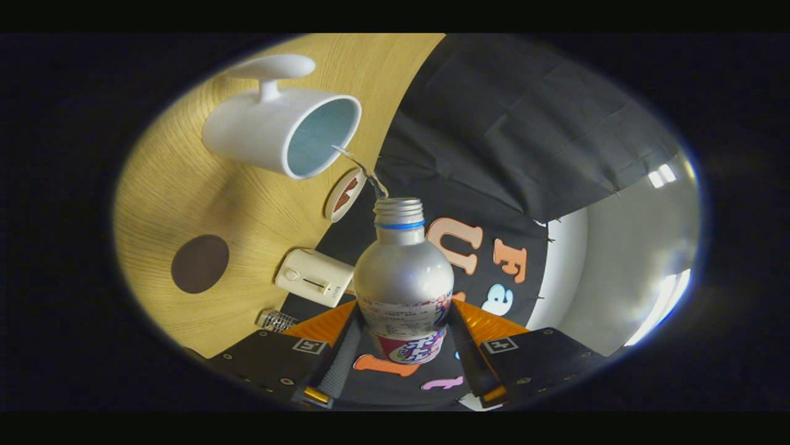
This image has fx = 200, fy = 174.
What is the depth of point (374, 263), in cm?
10.9
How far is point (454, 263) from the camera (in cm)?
90.2
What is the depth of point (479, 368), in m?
0.064
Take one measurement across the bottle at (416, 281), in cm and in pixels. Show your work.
Physical span ≈ 5.9 cm
Edge pixels: (354, 273), (452, 287)
Span in the image = √((452 − 354)² + (287 − 273)²) = 99 px
